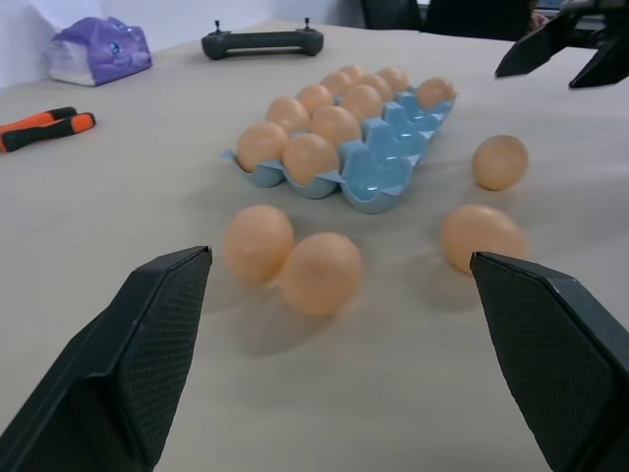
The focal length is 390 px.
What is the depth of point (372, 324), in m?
0.19
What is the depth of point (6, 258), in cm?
24.8
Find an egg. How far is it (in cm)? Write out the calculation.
Pixel: (321, 274)
Endpoints: (321, 233), (321, 316)
Apparent size = 316 - 233 = 83 px
Physical size ≈ 4.1 cm
Depth = focal length × physical size / apparent size = 390 × 4.1 / 83 = 19.3 cm
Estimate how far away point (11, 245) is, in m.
0.26
